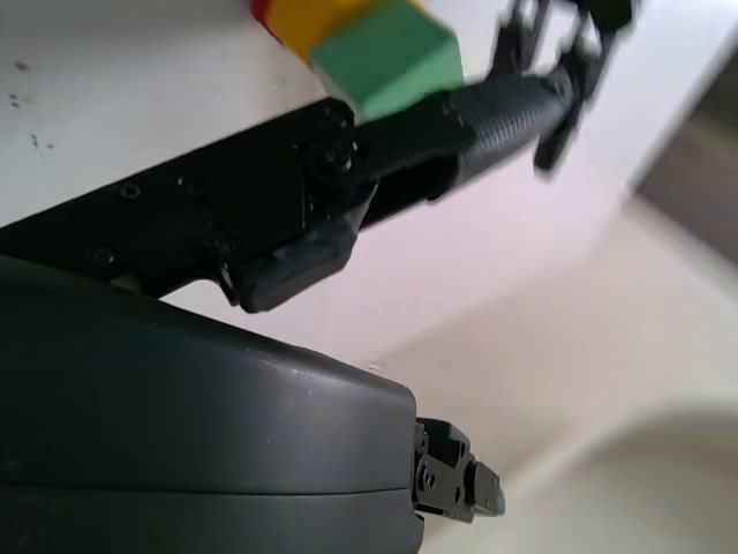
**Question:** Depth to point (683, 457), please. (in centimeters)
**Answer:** 71.4 centimetres

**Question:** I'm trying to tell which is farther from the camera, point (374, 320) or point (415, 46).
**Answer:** Point (374, 320)

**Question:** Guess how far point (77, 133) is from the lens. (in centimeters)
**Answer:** 26.8 centimetres

